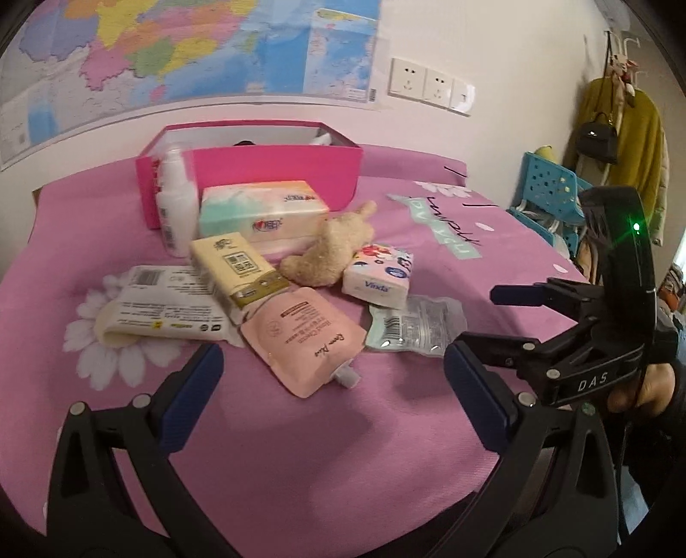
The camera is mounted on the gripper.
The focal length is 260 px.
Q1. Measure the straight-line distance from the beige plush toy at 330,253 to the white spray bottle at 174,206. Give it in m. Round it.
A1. ~0.16 m.

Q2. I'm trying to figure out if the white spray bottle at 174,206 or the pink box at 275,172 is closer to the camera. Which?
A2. The white spray bottle.

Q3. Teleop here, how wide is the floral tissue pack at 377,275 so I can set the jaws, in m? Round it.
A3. ~0.05 m.

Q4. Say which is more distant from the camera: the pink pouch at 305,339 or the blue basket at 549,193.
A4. The blue basket.

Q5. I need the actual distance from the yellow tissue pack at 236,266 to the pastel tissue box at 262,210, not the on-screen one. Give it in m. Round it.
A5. ~0.07 m.

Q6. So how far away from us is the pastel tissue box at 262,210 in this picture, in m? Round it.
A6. ~0.23 m.

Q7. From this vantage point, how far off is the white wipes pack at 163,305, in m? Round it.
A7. ~0.18 m.

